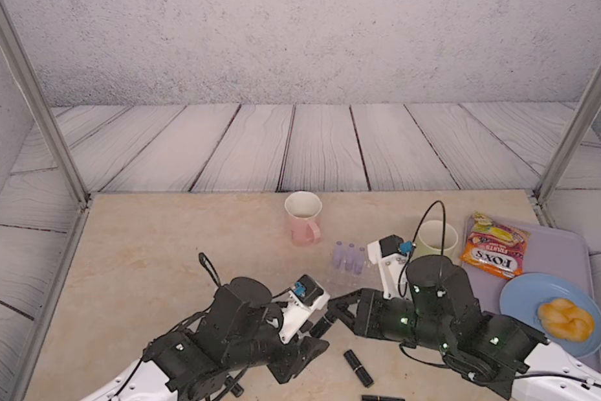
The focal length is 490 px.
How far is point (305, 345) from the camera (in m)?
0.684
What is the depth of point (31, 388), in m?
0.919
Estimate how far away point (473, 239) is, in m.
1.106
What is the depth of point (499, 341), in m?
0.548
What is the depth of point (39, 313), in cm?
107.4
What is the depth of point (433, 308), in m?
0.578
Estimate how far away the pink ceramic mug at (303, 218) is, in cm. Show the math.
Actual size ≈ 12.7 cm
Edge pixels: (303, 190), (303, 247)
Size in the image = 247 - 190 = 57 px
Distance = focal length · actual size / size in the image = 490 · 12.7 / 57 = 109.2 cm
